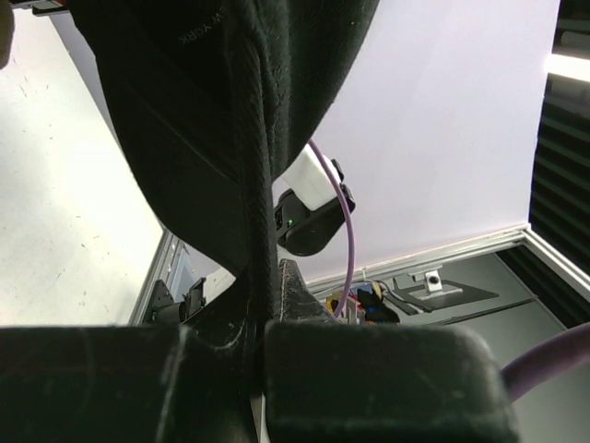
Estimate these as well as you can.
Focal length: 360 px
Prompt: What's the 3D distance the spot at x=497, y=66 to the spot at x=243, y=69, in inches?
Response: 35.5

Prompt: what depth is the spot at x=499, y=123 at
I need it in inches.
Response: 33.6

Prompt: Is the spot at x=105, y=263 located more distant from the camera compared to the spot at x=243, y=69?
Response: yes

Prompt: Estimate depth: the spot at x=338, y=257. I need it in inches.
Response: 41.0

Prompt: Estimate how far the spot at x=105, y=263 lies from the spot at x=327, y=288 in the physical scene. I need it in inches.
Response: 25.3

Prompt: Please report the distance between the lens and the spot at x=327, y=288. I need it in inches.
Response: 41.9

